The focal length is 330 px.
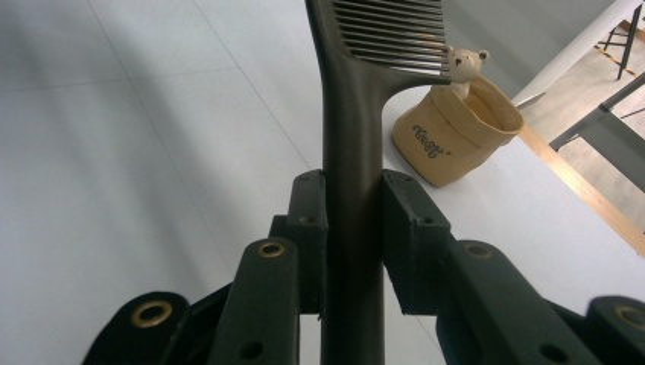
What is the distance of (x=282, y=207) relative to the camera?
231mm

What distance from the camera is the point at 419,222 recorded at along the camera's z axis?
68 millimetres

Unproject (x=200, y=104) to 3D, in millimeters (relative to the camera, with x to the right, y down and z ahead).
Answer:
(-96, -61, 259)

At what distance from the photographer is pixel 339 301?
0.274 ft

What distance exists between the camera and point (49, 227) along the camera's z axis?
0.567 feet

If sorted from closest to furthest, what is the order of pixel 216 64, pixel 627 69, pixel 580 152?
pixel 216 64, pixel 580 152, pixel 627 69

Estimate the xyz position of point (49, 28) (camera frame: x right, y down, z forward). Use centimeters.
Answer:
(-20.5, -11.6, 24.7)

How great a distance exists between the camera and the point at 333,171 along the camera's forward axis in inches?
3.42

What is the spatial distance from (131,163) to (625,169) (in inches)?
68.40

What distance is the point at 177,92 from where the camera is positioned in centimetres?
25.8

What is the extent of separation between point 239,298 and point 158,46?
29.1 centimetres

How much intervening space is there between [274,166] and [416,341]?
0.154 meters

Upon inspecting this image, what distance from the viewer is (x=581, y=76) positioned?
2.617 m

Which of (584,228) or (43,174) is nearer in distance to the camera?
(43,174)

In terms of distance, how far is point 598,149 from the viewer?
1368mm

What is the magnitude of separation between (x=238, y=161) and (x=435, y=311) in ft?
0.634

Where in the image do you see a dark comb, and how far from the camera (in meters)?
(358, 114), 0.089 meters

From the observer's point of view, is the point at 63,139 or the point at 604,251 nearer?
the point at 63,139
